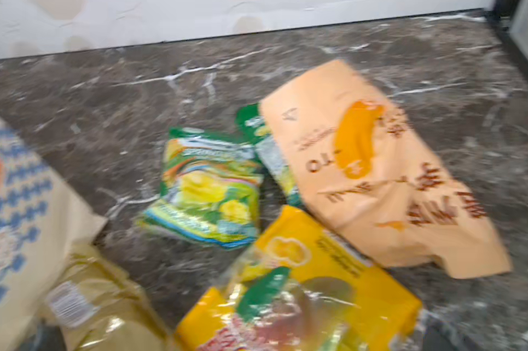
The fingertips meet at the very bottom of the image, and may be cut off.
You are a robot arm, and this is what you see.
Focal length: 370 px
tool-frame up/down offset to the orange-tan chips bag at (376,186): down 11.7 cm
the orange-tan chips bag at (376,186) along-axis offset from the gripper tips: 23.6 cm
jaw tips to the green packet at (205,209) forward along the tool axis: 24.4 cm
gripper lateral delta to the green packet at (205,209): left 3.9 cm
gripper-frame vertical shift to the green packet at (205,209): down 14.8 cm
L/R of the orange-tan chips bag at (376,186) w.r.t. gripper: right
